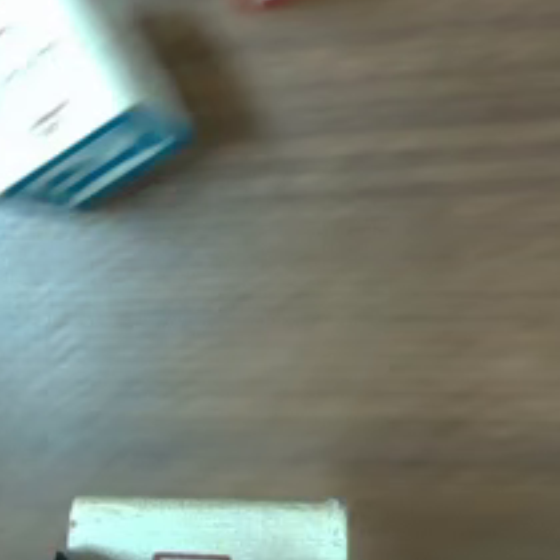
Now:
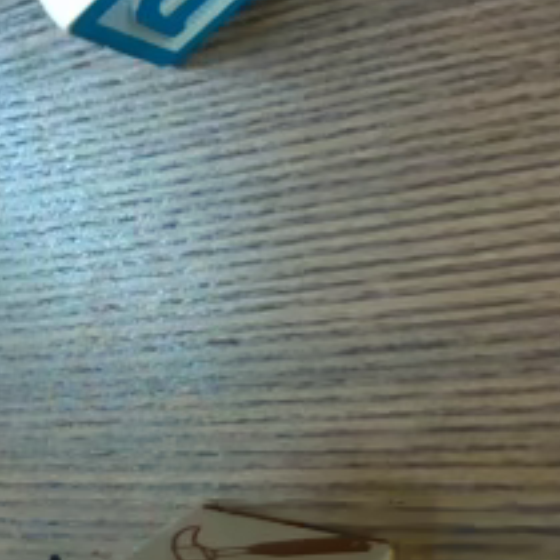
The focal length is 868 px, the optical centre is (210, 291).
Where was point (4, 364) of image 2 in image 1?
out of view
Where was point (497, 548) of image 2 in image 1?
out of view
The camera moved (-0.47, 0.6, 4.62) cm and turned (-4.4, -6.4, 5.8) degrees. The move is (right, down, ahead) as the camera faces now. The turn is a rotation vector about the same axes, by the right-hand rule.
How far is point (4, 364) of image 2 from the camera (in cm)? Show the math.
Same point in image 1: out of view, so can't triangulate
Depth by eye ≈ 14.2 cm
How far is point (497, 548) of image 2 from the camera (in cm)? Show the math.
Same point in image 1: out of view, so can't triangulate
Depth by eye ≈ 11.5 cm
